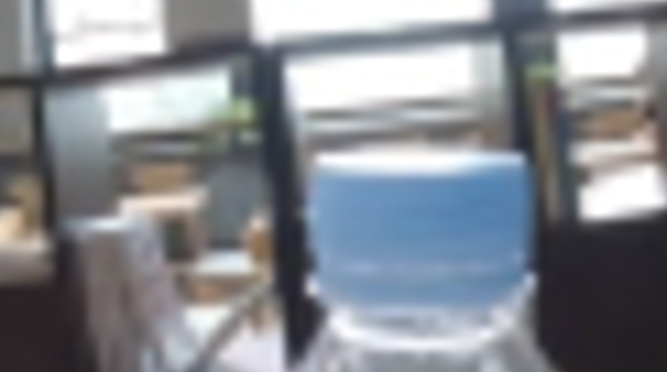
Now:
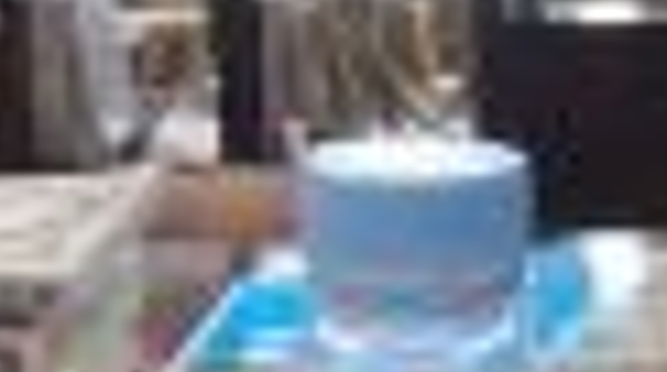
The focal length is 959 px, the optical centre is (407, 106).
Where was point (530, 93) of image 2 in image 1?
[581, 288]
